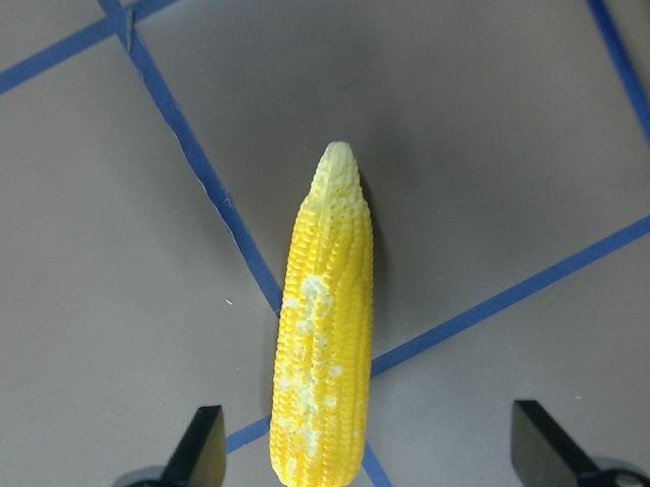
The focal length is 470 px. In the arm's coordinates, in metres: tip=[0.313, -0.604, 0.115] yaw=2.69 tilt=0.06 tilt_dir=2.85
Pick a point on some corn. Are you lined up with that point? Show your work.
Corn: pixel (321, 379)
Spot straight below the gripper: (346, 350)
Error right in the picture ~ -0.013 m
Error up in the picture ~ -0.013 m
Picture right, in the arm's axes = (cos(yaw), sin(yaw)) = (cos(2.69), sin(2.69)) = (-0.900, 0.436)
Picture up, in the arm's axes = (-sin(yaw), cos(yaw)) = (-0.436, -0.900)
Move = error right * picture right + error up * picture up = -0.013 * (-0.900, 0.436) + (-0.013) * (-0.436, -0.900) = (0.017, 0.006) m
New position = tip + move = (0.313, -0.604) + (0.017, 0.006) = (0.330, -0.598) m
Length of the move = sqrt(0.017**2 + 0.006**2) = 0.018 m
Lined up (within 0.02 m)? 0.018 < 0.02, so yes
